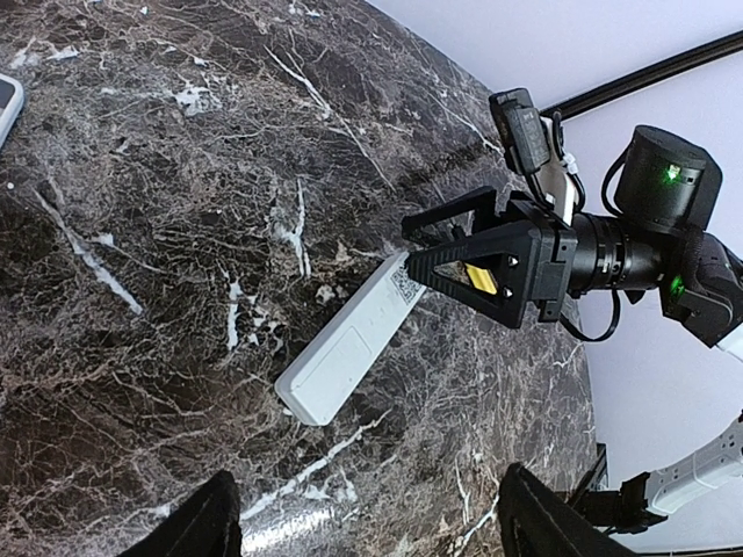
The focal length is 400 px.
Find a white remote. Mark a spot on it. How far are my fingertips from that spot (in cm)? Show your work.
Where the fingertips would meet: pixel (371, 491), depth ≈ 9.2 cm
White remote: pixel (323, 376), depth ≈ 22.4 cm
Forward = object depth - fingertip depth = 22.4 - 9.2 = 13.2 cm
Right of the fingertips ≈ -2.4 cm
Down from the fingertips ≈ 0.1 cm
Distance = √(forward² + right² + down²) = √(13.2² + (-2.4)² + 0.1²) = 13.4 cm
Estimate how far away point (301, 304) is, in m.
0.251
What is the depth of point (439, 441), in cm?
31.4
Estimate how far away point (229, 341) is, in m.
0.211
